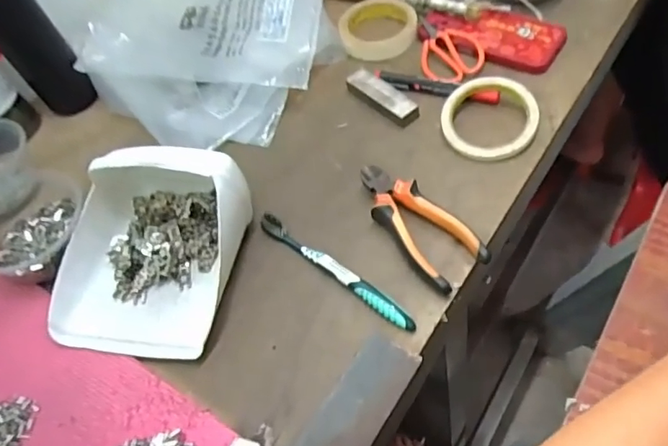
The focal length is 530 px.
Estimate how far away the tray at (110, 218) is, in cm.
47.4
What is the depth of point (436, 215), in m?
0.488
